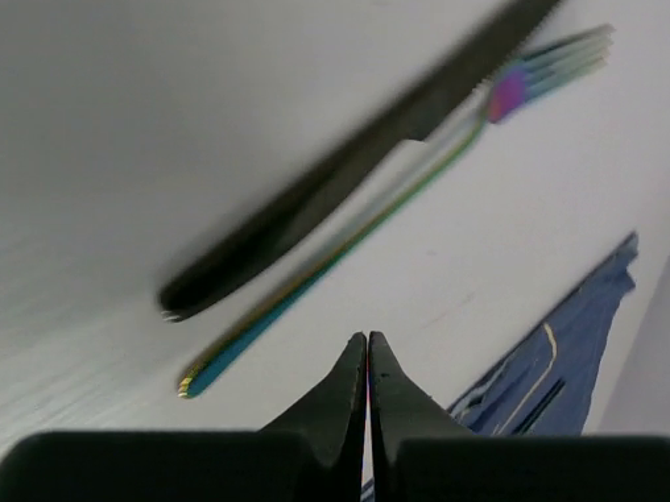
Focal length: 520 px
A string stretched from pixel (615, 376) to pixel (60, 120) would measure 74.9 cm.
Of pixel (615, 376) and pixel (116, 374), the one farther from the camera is pixel (615, 376).
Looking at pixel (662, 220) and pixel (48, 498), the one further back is pixel (662, 220).
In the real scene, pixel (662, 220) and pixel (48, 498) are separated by 54.5 cm, point to point.
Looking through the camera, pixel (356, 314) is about 20.4 cm away.
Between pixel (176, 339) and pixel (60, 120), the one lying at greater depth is pixel (176, 339).
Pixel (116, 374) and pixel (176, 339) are 1.8 cm apart.
